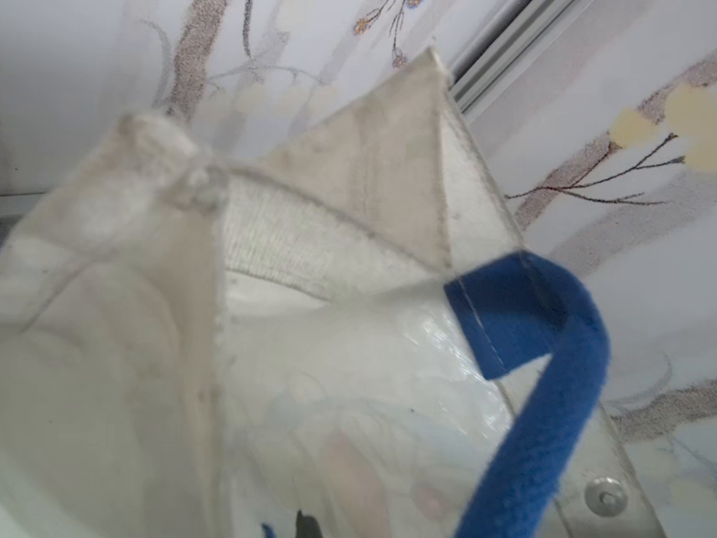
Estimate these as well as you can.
What's the range from the camera to the spot at pixel (92,17)? [cm]
27.3 cm.
Say which is nearer to the lens: the spot at pixel (39,157) or the spot at pixel (501,131).
The spot at pixel (39,157).
Looking at this photo, what's the depth of the spot at pixel (23,33)? [cm]
25.4 cm.
How far is the spot at pixel (555,224) from where the picture was taken? [cm]
59.0 cm.
Is the spot at pixel (565,112) at less than 120 cm from the camera?
Yep.
